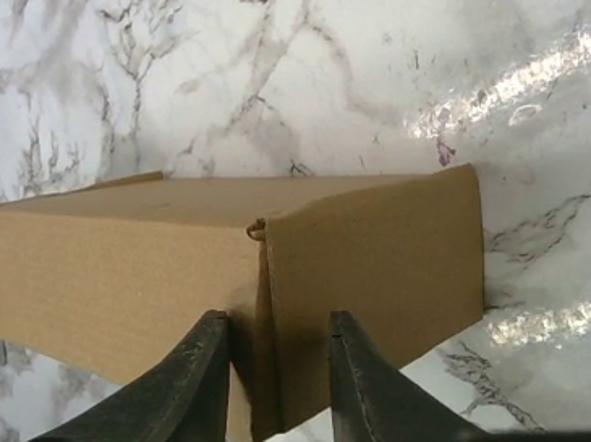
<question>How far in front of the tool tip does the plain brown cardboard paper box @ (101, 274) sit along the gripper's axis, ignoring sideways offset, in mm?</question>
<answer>around 36 mm</answer>
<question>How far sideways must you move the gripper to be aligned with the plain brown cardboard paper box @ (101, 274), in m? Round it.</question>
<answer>0.06 m to the left</answer>
